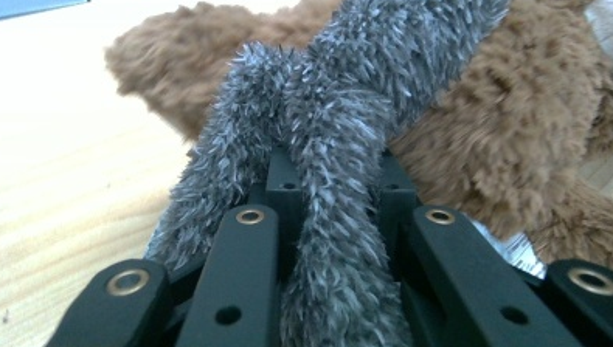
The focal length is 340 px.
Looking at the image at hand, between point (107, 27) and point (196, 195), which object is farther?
point (107, 27)

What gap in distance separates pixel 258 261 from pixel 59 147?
226mm

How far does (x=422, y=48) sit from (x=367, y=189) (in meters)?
0.043

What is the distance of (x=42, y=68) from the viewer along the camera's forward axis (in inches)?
10.69

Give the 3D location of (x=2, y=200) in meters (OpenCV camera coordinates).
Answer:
(-0.179, 0.016, 0.197)

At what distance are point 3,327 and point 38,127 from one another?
13.7 cm

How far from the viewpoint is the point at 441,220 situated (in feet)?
0.245

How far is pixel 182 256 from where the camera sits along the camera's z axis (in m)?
0.095

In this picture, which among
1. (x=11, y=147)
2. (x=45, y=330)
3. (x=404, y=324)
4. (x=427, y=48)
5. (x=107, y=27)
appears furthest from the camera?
(x=107, y=27)

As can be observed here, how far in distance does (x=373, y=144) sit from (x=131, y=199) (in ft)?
0.552

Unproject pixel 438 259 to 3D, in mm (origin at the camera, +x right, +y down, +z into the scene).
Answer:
(25, 16, 63)

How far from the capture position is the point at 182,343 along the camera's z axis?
46mm

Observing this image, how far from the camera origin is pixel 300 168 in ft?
0.292

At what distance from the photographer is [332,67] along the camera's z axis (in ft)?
0.317

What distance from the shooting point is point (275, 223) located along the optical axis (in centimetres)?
7.4

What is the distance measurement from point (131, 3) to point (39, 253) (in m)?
0.272

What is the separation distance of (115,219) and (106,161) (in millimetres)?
46

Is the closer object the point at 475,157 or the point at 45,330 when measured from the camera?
the point at 475,157

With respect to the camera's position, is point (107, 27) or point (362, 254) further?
point (107, 27)

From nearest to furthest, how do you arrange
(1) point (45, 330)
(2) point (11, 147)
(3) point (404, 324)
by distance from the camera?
(3) point (404, 324) < (1) point (45, 330) < (2) point (11, 147)

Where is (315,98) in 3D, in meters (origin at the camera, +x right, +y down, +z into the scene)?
(0.003, -0.021, 0.094)

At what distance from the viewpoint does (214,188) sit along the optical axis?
0.097 meters

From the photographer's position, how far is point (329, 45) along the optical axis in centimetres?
9.7
